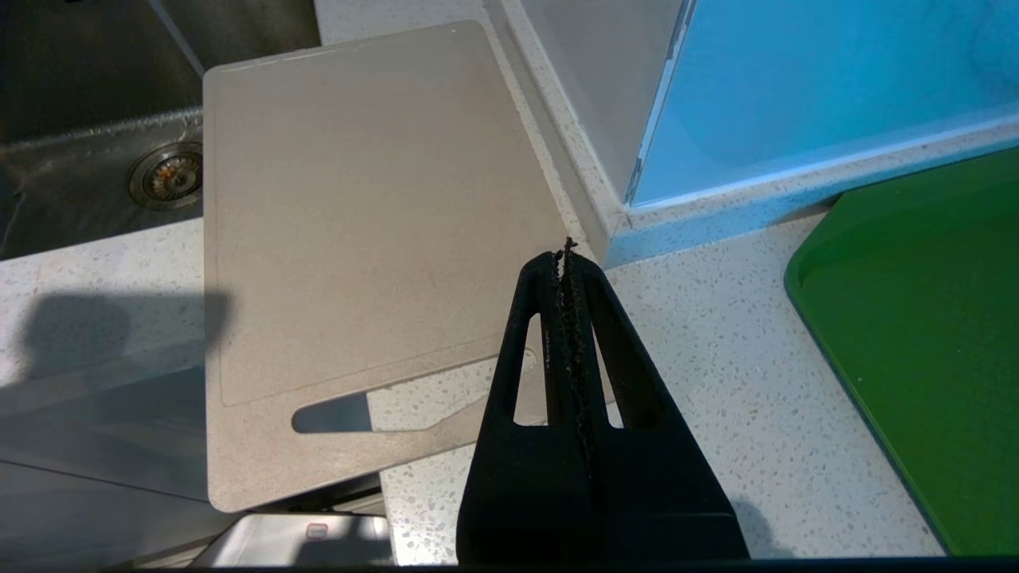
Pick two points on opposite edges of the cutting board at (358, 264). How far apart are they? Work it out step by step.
Physical size ≈ 25.5 cm
Edges: (204, 293), (572, 224)
Size in the image = √((572 − 204)² + (293 − 224)²) = 374 px
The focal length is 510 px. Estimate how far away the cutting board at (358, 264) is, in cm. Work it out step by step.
Depth = focal length × physical size ÷ size in the image = 510 × 25.5 ÷ 374 = 34.8 cm
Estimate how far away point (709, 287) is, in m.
0.348
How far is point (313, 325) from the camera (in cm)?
33.0
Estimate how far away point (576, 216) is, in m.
0.371
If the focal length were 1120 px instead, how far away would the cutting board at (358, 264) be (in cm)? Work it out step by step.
Depth = focal length × physical size ÷ size in the image = 1120 × 25.5 ÷ 374 = 76.4 cm
